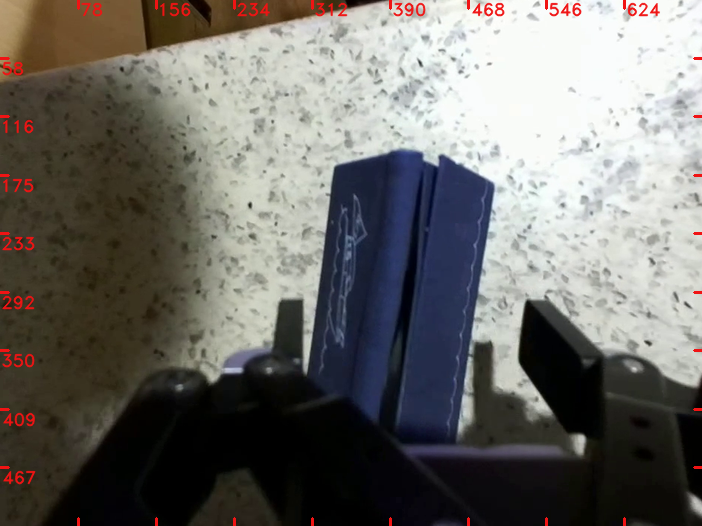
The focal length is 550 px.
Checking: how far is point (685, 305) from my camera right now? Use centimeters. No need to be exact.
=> about 22 cm
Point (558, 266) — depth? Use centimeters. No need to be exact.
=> about 22 cm
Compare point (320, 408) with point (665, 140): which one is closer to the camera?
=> point (320, 408)
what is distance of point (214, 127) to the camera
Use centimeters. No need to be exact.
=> about 24 cm
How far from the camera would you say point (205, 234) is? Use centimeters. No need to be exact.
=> about 24 cm
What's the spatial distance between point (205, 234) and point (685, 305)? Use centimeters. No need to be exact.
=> about 20 cm
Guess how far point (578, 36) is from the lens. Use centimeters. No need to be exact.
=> about 22 cm
